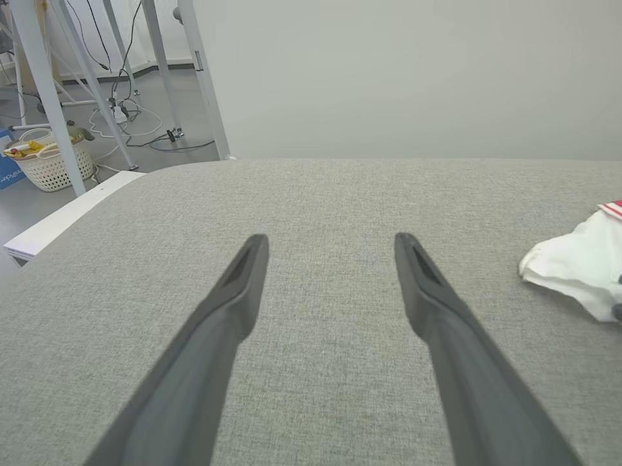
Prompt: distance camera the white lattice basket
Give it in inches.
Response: 43.4 inches.

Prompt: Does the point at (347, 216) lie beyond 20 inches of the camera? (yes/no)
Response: No.

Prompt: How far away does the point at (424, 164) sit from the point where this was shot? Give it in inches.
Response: 14.4 inches.

